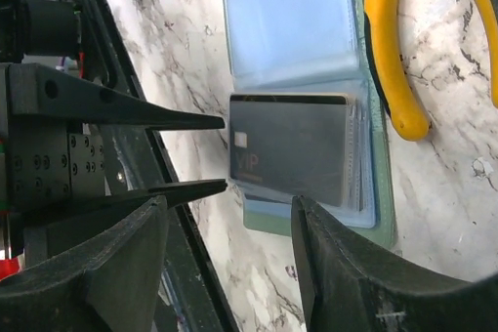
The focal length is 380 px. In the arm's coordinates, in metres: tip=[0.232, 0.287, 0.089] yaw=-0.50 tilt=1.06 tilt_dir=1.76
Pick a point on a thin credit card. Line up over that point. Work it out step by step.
Thin credit card: at (287, 137)
Where the gripper would land: (329, 182)
Gap right in the image ≈ -0.026 m
Gap up in the image ≈ 0.021 m
Image right, in the arm's axes = (cos(yaw), sin(yaw)) = (cos(-0.50), sin(-0.50)) = (0.878, -0.479)
Image up, in the arm's axes = (-sin(yaw), cos(yaw)) = (0.479, 0.878)
Move = gap right · image right + gap up · image up = -0.026 · (0.878, -0.479) + 0.021 · (0.479, 0.878) = (-0.013, 0.031) m
New position = tip + move = (0.232, 0.287) + (-0.013, 0.031) = (0.219, 0.318) m
Length of the move = √((-0.013)² + 0.031²) = 0.034 m
Lined up to begin with (within 0.02 m)? 0.034 ≥ 0.02, so no
